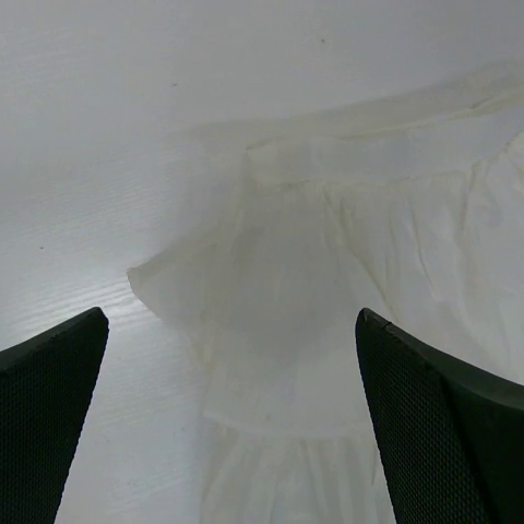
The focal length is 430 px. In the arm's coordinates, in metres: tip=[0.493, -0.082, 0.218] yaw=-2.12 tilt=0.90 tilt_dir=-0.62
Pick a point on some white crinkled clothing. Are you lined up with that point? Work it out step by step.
White crinkled clothing: pixel (445, 218)
Where the gripper would land if lowered straight down: (216, 290)
Gap right in the picture ≈ 0.177 m
Gap up in the picture ≈ 0.059 m
Picture right, in the arm's axes = (cos(yaw), sin(yaw)) = (cos(-2.12), sin(-2.12)) = (-0.522, -0.853)
Picture up, in the arm's axes = (-sin(yaw), cos(yaw)) = (0.853, -0.522)
Move = gap right × picture right + gap up × picture up = 0.177 × (-0.522, -0.853) + 0.059 × (0.853, -0.522) = (-0.042, -0.182) m
New position = tip + move = (0.493, -0.082) + (-0.042, -0.182) = (0.451, -0.264) m
Distance to move = √((-0.042)² + (-0.182)²) = 0.187 m
Lined up (within 0.02 m)? 0.187 ≥ 0.02, so no
